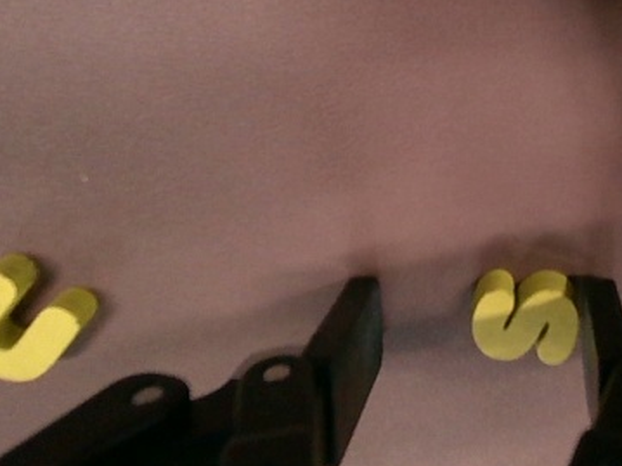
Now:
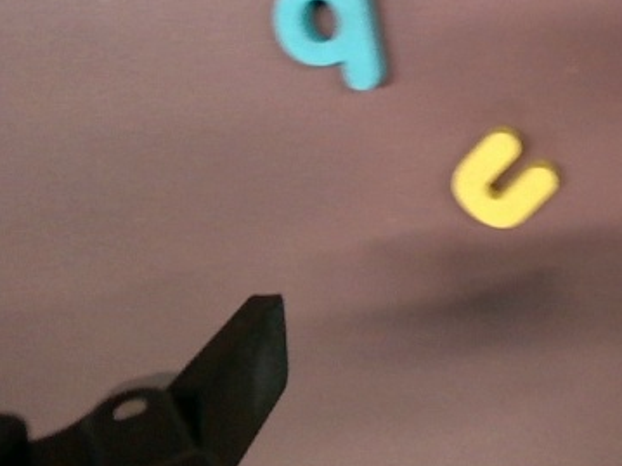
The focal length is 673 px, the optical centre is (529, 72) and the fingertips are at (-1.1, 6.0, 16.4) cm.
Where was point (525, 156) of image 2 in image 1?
[43, 291]
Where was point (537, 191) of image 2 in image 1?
[58, 335]
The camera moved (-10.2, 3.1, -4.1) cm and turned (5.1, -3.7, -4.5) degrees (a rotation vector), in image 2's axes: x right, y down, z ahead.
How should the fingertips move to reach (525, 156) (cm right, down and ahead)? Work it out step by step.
In image 1: (43, 291)
Lens distortion: small
Without the rotation = (43, 291) rotated by (-5.1, 3.7, 4.5) degrees = (75, 311)
Disparity in x = 75 − 525 = -450 px
Pixels from centre = 75 − 529 = -454 px
Depth = (focal length × move right − pixels from centre × move ahead) / disparity = (673 × (-10.2) − (-454) × (-4.1)) / (-450) = (-6864.6 − 1861.4) / (-450) = -8726 / (-450) = 19.4 cm
Right of the camera = (x − centre x) × depth / focal length = (525 − 529) × 19.4 / 673 = -0.1 cm
Down from the camera = (y − centre y) × depth / focal length = (156 − 72) × 19.4 / 673 = 2.4 cm
From the fingertips = (right, down, depth) − fingertips = (-0.1, 2.4, 19.4) − (-1.1, 6.0, 16.4) = (1.0, -3.6, 3.0) cm
Is that point where the fingertips would close? no
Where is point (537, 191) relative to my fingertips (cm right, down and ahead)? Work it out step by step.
In image 1: (58, 335)
Lens distortion: small
Without the rotation = (58, 335) rotated by (-5.1, 3.7, 4.5) degrees = (84, 357)
Disparity in x = 84 − 537 = -453 px
Pixels from centre = 84 − 529 = -445 px
Depth = (focal length × move right − pixels from centre × move ahead) / disparity = (673 × (-10.2) − (-445) × (-4.1)) / (-453) = (-6864.6 − 1824.5) / (-453) = -8689.1 / (-453) = 19.2 cm
Right of the camera = (x − centre x) × depth / focal length = (537 − 529) × 19.2 / 673 = 0.2 cm
Down from the camera = (y − centre y) × depth / focal length = (191 − 72) × 19.2 / 673 = 3.4 cm
From the fingertips = (right, down, depth) − fingertips = (0.2, 3.4, 19.2) − (-1.1, 6.0, 16.4) = (1.3, -2.6, 2.8) cm
Is that point where the fingertips would close? no
